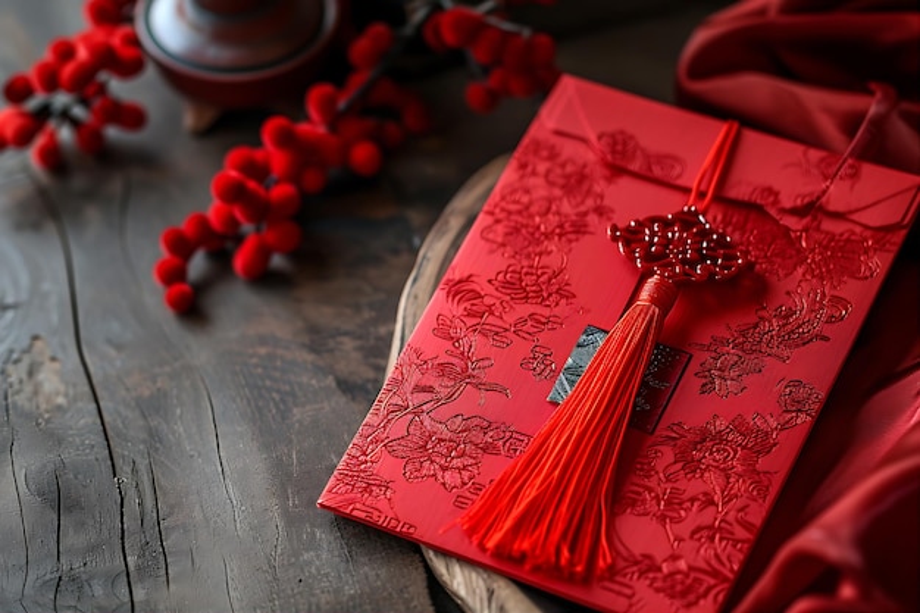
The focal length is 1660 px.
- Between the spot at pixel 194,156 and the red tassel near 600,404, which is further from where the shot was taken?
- The spot at pixel 194,156
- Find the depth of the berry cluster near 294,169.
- 21.4 inches
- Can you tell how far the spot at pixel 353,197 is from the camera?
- 22.4 inches
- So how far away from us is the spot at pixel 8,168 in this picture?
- 23.0 inches
